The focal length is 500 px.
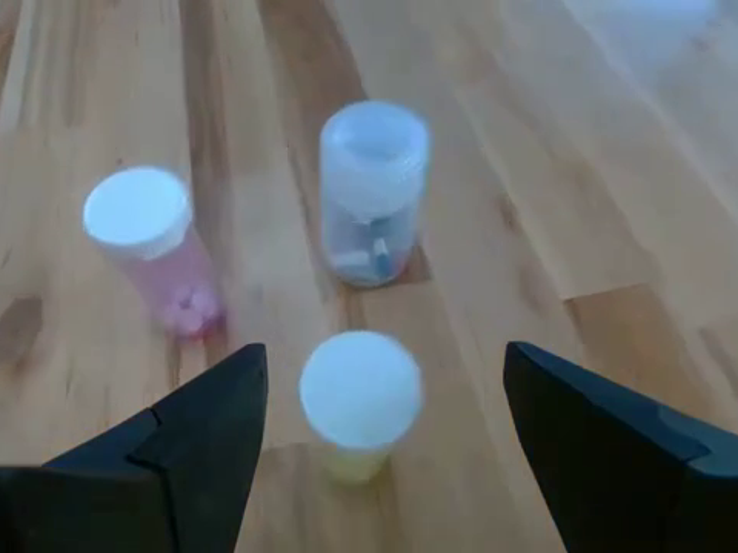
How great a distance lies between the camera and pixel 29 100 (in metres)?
0.23

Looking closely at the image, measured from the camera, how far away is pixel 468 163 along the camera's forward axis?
223mm

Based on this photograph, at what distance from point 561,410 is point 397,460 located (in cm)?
8.4

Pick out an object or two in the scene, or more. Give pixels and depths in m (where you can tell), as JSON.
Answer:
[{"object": "clear bottle", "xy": [374, 191]}, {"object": "pale yellow-green white-capped bottle", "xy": [359, 403], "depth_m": 0.132}, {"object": "pink bottle", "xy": [151, 245], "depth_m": 0.122}]

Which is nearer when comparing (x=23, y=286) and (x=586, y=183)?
(x=23, y=286)

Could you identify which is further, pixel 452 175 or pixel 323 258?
pixel 452 175

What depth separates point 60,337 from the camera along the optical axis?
170 mm

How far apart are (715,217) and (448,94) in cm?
12.9

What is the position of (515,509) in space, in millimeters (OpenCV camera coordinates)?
(44, 70, 151)

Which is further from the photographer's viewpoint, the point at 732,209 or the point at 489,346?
the point at 732,209

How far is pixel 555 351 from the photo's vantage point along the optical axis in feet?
0.58

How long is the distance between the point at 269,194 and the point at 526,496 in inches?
5.76

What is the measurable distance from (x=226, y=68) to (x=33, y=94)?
9.4 centimetres

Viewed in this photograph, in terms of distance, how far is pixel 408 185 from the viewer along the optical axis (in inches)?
5.75

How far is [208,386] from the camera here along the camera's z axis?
8.1 cm

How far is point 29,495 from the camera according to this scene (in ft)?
0.12

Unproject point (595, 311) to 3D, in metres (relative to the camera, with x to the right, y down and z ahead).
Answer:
(0.084, 0.013, 0.188)

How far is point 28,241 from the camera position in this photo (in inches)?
7.48
